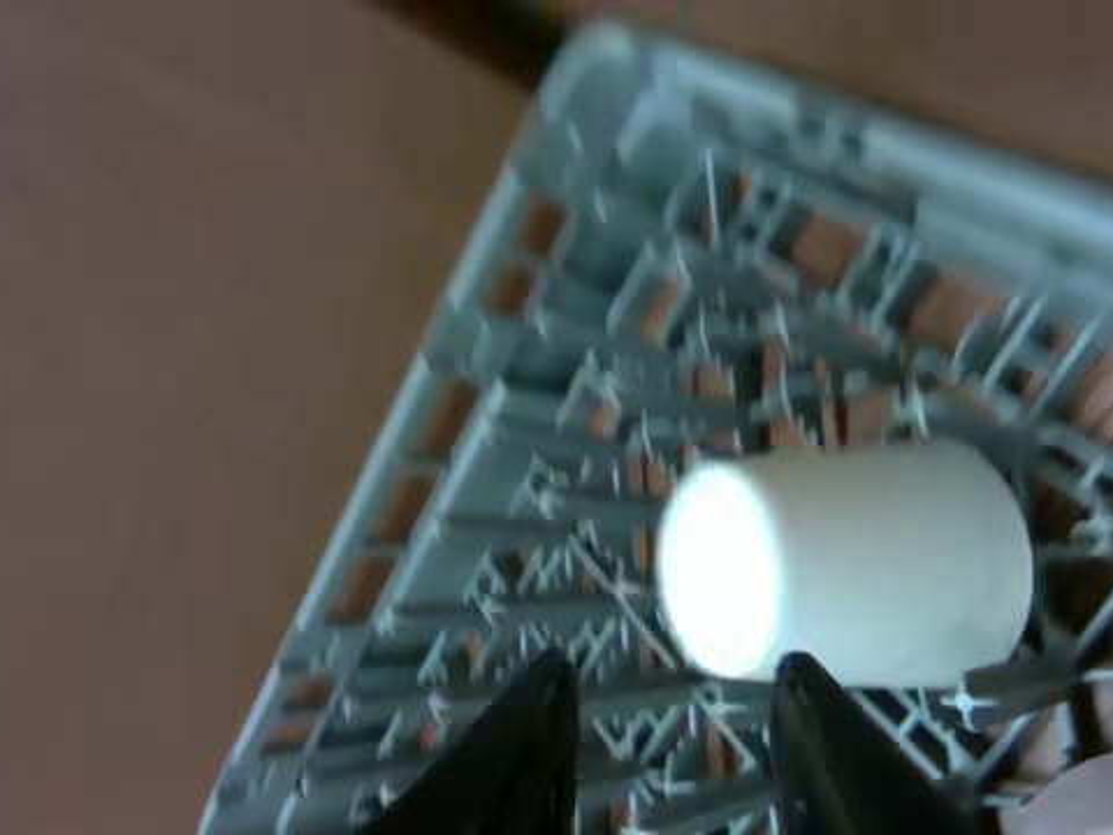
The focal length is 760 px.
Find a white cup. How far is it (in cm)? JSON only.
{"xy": [849, 564], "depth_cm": 18.4}
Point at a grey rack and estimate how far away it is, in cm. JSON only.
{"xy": [629, 302], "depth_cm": 39.0}
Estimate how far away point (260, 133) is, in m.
0.328
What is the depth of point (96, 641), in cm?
39.9
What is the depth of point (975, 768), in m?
0.250
